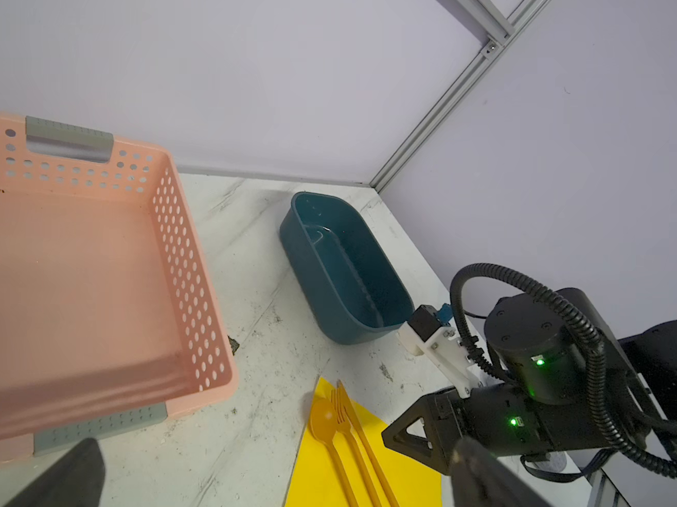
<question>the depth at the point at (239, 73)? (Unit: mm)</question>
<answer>491</answer>
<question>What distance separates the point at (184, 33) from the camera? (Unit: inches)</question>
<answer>16</answer>
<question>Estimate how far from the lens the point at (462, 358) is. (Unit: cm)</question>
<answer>36</answer>
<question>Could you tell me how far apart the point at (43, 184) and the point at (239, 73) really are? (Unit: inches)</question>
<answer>12</answer>
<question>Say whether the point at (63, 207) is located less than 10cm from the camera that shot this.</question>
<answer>No</answer>
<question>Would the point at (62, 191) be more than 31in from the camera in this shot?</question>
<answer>No</answer>
